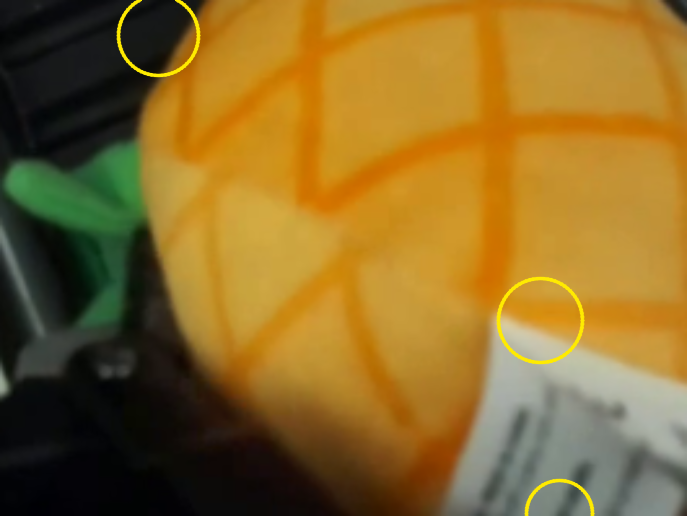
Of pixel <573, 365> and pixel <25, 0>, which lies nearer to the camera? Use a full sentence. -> Between pixel <25, 0> and pixel <573, 365>, the nearer to the camera turns out to be pixel <573, 365>.
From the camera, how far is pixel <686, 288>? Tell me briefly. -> The photo places pixel <686, 288> at a depth of 11.8 centimeters.
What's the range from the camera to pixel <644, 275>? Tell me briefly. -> Pixel <644, 275> appears at a camera distance of 11.7 centimeters.
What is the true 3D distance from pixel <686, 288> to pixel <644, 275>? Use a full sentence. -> The segment joining pixel <686, 288> and pixel <644, 275> has a length of 0.4 centimeters.
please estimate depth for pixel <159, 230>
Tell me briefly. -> Looking through the camera, pixel <159, 230> is about 13.3 centimeters away.
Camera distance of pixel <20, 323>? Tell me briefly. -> Pixel <20, 323> is at a depth of 17.4 centimeters.
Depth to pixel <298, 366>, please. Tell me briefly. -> Judging by eye, pixel <298, 366> is 11.9 centimeters from the camera.
